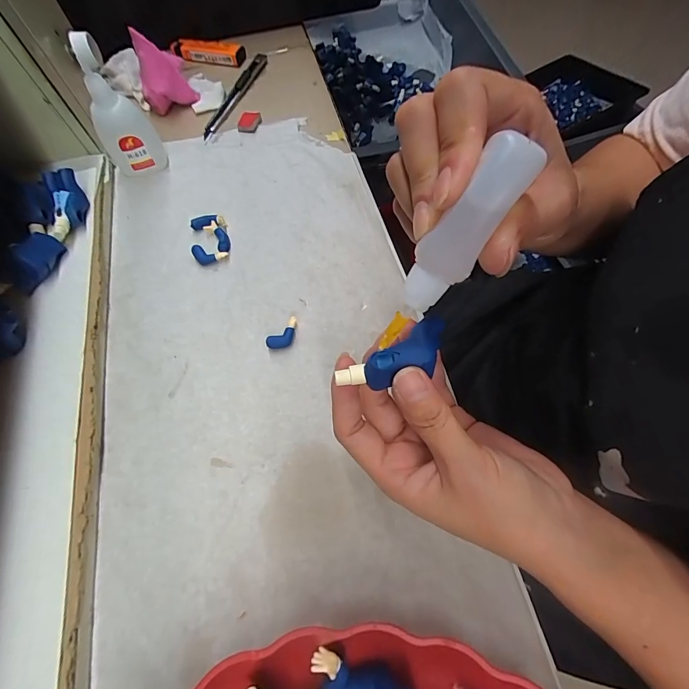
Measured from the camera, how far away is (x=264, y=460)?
0.756 feet

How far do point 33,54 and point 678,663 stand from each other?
52.0cm

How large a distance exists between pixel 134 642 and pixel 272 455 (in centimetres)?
11.5

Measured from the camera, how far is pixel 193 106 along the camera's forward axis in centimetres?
37.5

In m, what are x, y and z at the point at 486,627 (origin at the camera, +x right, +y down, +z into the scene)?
(0.073, 0.146, 0.190)

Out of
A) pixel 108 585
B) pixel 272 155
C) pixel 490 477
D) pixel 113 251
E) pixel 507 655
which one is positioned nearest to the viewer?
pixel 490 477

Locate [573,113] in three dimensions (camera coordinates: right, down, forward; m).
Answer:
(0.713, -0.719, 1.146)

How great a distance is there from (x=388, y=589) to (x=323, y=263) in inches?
8.70

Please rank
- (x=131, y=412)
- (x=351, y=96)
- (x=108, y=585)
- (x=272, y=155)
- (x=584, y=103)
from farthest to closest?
(x=584, y=103), (x=351, y=96), (x=272, y=155), (x=131, y=412), (x=108, y=585)

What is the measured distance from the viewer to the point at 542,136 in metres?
0.145

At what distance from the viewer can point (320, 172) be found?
1.085 ft

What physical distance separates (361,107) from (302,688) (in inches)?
32.08

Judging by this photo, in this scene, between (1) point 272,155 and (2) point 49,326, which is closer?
(2) point 49,326

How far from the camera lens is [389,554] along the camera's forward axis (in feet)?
0.672

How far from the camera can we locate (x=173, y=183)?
33.5 cm

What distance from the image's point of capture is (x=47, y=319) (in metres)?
0.259

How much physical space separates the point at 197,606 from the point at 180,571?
0.020m

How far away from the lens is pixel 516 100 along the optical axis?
0.431 ft

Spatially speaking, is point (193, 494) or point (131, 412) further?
point (131, 412)

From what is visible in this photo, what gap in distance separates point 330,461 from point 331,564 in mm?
55

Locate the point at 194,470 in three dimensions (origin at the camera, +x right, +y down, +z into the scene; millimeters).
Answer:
(-94, 79, 230)

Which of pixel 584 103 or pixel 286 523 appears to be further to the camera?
pixel 584 103

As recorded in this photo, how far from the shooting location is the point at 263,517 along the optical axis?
0.709 ft
